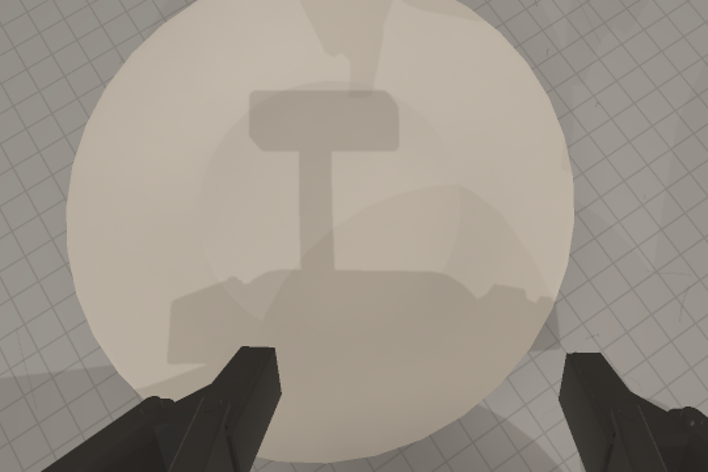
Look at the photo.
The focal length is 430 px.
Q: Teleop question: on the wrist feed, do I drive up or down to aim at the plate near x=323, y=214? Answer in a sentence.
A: Nudge it up.
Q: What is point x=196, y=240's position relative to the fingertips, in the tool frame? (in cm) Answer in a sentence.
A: Head 11 centimetres left, 1 centimetre up and 8 centimetres forward.
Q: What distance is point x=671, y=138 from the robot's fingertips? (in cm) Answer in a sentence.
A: Distance is 18 centimetres.
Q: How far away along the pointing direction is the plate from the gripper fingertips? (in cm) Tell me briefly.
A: Looks like 9 centimetres.
